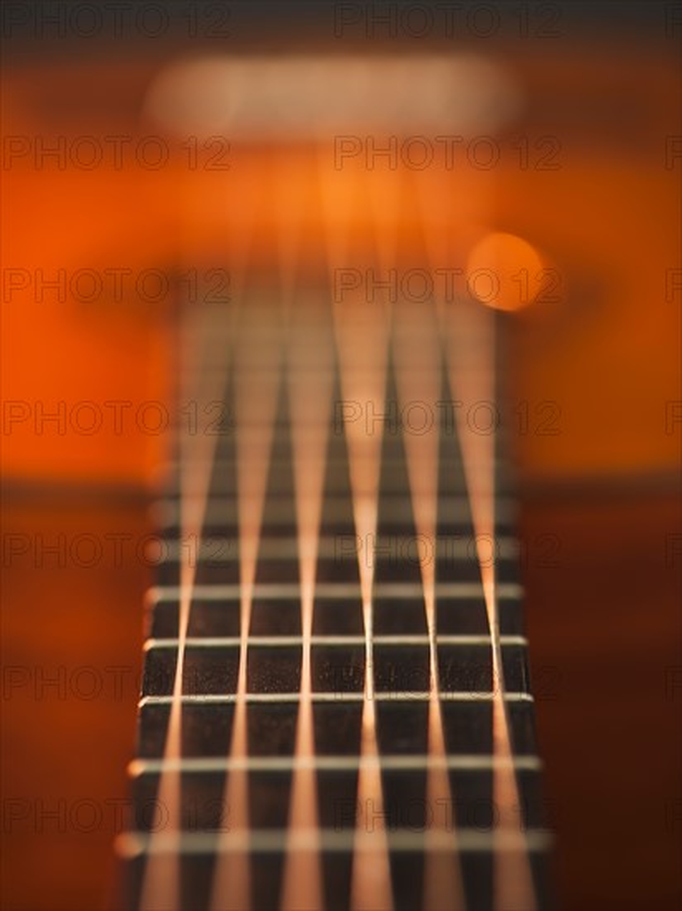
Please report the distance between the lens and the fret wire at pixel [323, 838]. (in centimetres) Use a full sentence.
The camera's distance to the fret wire at pixel [323, 838] comes out to 28.6 centimetres.

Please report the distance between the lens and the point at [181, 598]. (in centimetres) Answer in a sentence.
The camera's distance to the point at [181, 598] comes out to 33.9 centimetres.

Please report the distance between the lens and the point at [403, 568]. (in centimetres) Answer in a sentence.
The camera's distance to the point at [403, 568] comes out to 34.8 centimetres.

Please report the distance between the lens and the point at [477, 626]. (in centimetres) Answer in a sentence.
The camera's distance to the point at [477, 626] comes out to 32.8 centimetres.

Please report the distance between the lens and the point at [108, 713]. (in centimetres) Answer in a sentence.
The camera's distance to the point at [108, 713] comes out to 34.8 centimetres.

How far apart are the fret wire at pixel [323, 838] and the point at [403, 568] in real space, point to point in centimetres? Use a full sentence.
Measured point to point, the fret wire at pixel [323, 838] and the point at [403, 568] are 6.8 centimetres apart.

